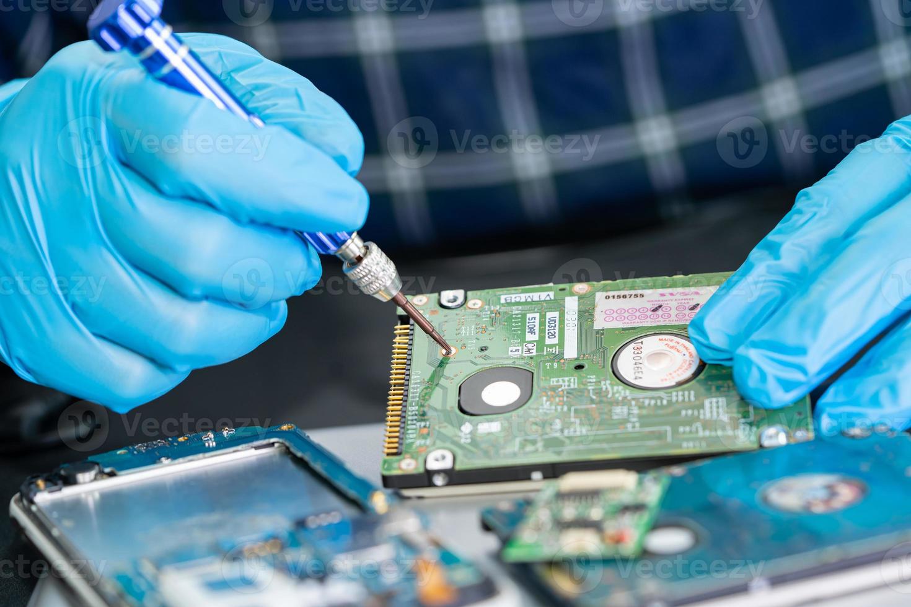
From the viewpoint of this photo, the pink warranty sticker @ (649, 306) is 333 mm away.
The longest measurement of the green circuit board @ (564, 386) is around 95 mm.
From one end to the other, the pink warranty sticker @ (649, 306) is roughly 30 mm.
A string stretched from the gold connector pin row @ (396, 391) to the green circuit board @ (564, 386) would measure 40 mm.
